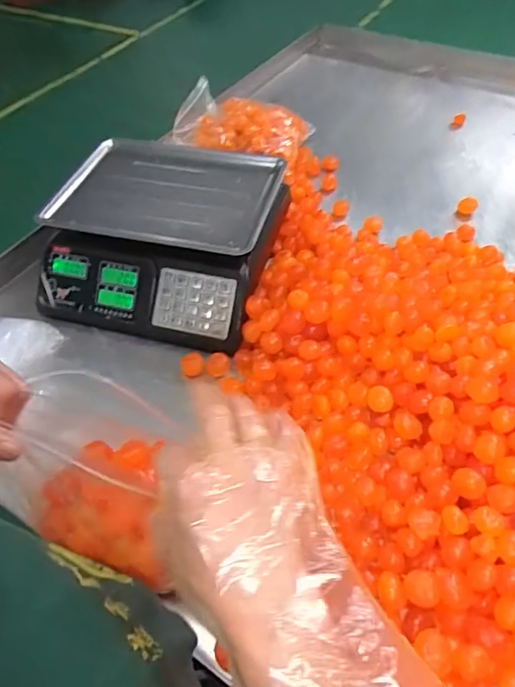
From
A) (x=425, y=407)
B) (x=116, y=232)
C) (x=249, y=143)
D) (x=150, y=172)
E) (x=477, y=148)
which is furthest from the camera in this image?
(x=477, y=148)

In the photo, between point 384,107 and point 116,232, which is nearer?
point 116,232

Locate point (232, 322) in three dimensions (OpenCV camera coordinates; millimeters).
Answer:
(-37, -30, 715)

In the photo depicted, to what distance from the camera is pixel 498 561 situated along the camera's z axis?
493 millimetres

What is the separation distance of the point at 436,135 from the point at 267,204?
22.20 inches

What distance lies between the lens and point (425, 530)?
1.663ft

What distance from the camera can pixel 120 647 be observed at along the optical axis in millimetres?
277

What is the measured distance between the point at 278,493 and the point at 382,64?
1.31 meters

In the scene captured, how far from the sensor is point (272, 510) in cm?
27.9

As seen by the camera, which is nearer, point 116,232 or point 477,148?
point 116,232

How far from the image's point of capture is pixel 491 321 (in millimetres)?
680

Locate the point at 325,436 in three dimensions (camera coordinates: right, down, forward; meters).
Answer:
(0.084, 0.115, 0.618)

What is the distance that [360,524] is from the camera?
1.828 feet

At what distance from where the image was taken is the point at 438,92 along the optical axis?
1.15 meters

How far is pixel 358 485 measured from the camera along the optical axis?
1.863 ft

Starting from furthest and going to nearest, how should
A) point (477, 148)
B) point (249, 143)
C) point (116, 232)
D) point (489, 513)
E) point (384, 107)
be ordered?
point (384, 107) → point (477, 148) → point (249, 143) → point (116, 232) → point (489, 513)

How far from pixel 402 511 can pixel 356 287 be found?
0.31 meters

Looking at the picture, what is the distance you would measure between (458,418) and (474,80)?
100.9cm

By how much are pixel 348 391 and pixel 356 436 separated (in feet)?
0.24

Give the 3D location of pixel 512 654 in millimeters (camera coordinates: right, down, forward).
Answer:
(241, 295, 477)

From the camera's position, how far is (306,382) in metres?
0.67

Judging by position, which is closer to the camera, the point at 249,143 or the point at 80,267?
the point at 80,267

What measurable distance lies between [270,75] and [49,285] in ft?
2.73
